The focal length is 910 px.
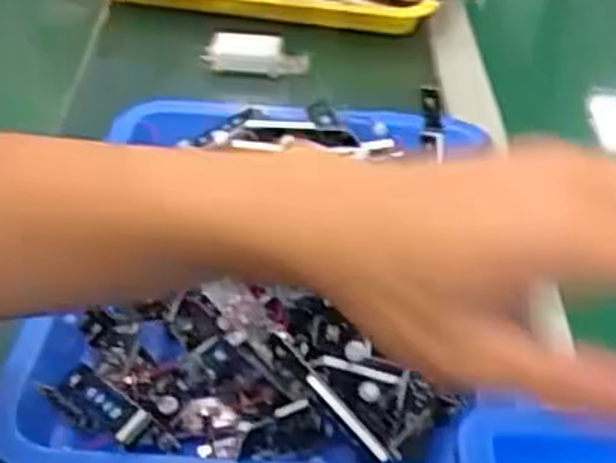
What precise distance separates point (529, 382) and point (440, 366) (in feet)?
0.085

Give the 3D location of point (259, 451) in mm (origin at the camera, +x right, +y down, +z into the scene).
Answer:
(-22, 101, 412)

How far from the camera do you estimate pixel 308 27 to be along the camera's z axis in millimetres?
847

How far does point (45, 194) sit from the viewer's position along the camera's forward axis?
1.120ft

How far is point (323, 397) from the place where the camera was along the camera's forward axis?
0.403 m

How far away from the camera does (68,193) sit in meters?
0.338

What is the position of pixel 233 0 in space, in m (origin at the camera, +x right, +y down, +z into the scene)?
(-0.066, -0.207, 0.838)

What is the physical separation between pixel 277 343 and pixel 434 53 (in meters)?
0.504

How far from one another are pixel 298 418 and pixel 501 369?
0.628ft

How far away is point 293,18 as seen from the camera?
84.1cm

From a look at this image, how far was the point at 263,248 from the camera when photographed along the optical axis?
0.965 feet

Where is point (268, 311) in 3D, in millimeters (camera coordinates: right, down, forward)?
(-20, 41, 457)

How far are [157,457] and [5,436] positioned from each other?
0.228 ft

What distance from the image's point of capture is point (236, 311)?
458 millimetres

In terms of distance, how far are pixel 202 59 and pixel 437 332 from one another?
572 millimetres

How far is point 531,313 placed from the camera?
0.245m

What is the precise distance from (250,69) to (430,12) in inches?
6.82

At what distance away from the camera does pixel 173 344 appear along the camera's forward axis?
515 millimetres
